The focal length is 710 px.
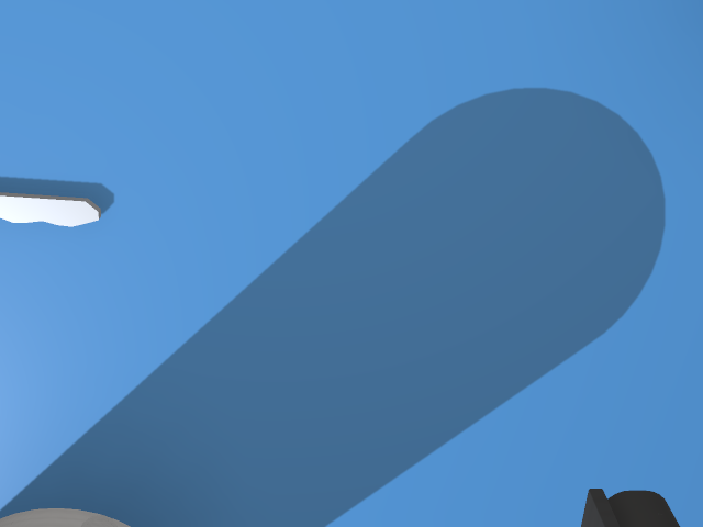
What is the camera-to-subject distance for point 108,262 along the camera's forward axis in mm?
180

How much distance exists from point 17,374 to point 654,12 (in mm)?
186

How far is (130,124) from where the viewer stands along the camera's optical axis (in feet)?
0.55

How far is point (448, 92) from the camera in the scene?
0.558 feet

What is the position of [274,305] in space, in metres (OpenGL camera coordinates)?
(-0.021, -0.011, -0.189)

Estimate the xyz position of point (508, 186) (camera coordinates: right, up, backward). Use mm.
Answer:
(40, 20, -181)

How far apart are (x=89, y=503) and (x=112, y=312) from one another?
66mm

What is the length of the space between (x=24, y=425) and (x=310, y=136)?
0.12 meters

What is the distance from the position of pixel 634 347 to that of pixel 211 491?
0.431ft

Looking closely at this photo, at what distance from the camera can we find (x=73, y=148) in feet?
0.55

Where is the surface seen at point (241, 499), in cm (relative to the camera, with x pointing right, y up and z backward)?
(-3.4, -7.2, -21.5)

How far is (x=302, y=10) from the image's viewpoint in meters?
0.16

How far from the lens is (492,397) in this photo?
0.682 ft

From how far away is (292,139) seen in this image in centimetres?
17.1

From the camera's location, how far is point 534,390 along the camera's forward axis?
208 millimetres

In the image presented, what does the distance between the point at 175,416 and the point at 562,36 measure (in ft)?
0.47

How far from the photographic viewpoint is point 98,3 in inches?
6.10

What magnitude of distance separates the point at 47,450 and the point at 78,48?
0.374ft
